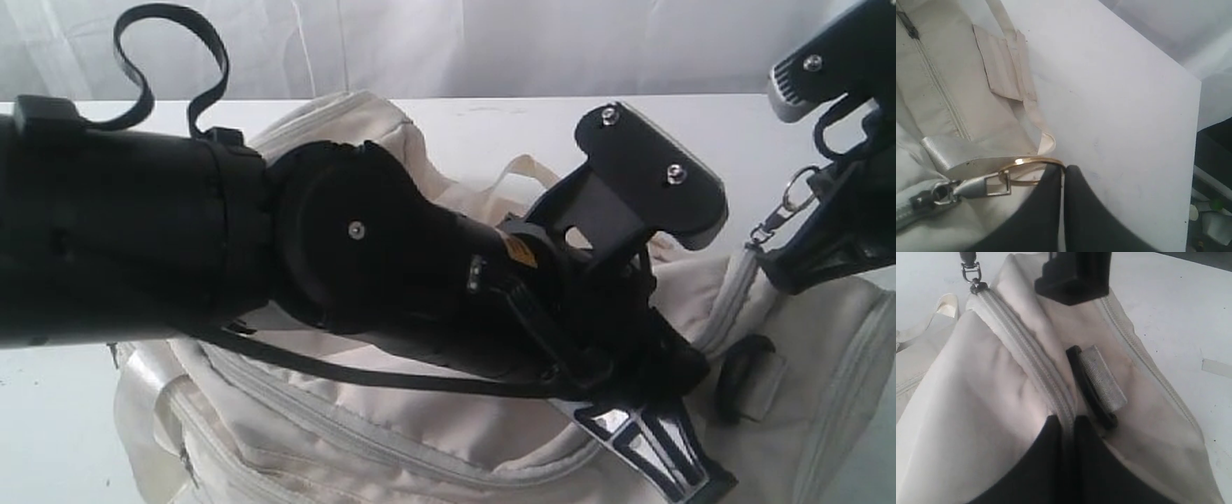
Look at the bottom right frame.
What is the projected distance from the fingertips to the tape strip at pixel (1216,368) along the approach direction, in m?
around 0.223 metres

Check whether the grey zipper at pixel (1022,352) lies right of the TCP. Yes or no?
no

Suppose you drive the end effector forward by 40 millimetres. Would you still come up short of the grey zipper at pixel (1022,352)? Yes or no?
no

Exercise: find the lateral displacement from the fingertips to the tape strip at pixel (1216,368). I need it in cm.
20.1 centimetres right

